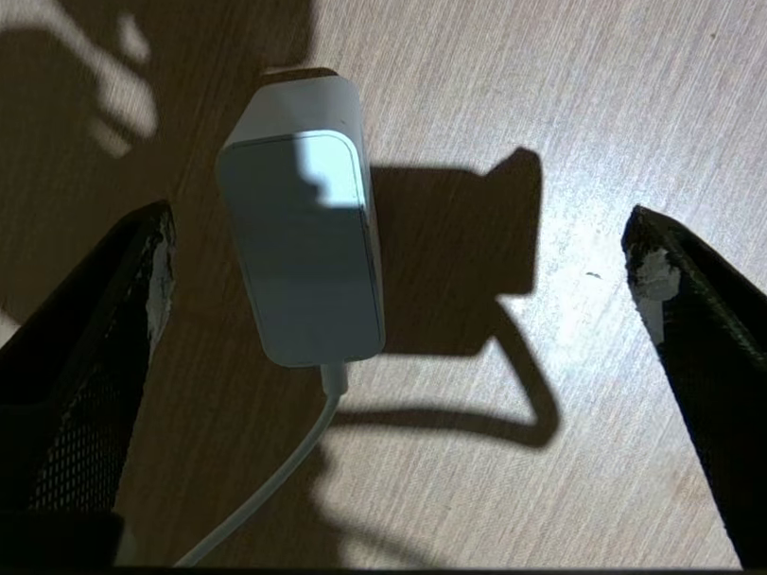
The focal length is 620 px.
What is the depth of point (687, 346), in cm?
10.2
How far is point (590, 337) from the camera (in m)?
0.171
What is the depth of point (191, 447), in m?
0.191
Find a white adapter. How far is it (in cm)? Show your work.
Location: (295, 186)
Opposite edges: (233, 233), (373, 213)
Apparent size = √((373 − 233)² + (233 − 213)²) = 141 px
True size ≈ 2.8 cm
Distance from the camera = focal length × true size ÷ apparent size = 620 × 2.8 ÷ 141 = 12.3 cm
